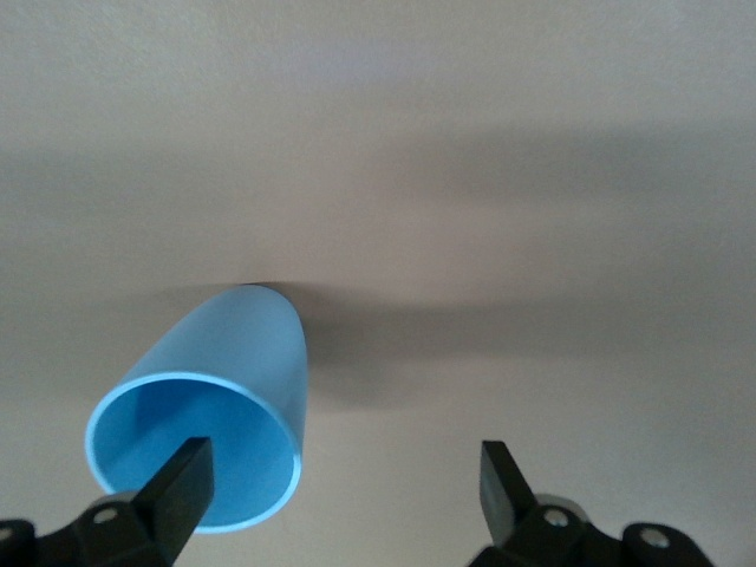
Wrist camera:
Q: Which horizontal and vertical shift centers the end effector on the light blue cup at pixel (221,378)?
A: Left by 0.043 m / up by 0.029 m
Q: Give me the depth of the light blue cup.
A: 0.154 m
